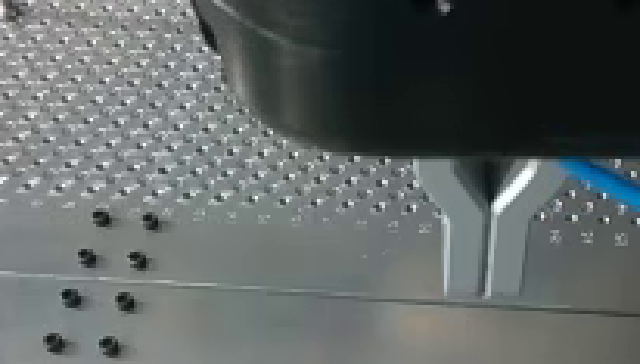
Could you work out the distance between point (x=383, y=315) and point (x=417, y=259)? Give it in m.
0.046 metres
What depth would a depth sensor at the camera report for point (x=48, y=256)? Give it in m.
0.575 metres
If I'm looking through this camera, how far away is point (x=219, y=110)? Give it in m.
0.655 metres
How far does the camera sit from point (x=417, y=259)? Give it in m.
0.558 metres
